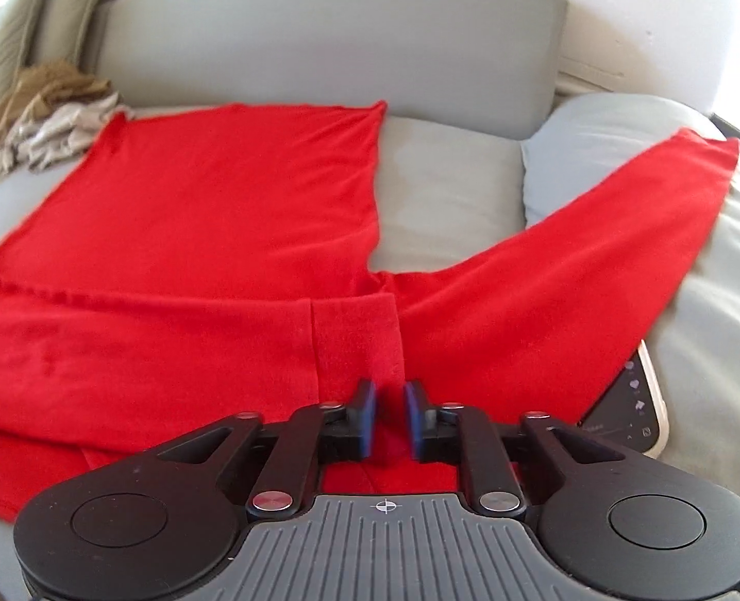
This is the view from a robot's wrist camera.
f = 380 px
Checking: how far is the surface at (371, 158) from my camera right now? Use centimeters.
roughly 35 centimeters
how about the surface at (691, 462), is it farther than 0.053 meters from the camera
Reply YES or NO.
YES
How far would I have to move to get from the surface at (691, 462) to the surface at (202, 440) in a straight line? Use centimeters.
roughly 20 centimeters
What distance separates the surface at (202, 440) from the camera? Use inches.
roughly 3 inches
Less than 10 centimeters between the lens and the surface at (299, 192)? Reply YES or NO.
NO
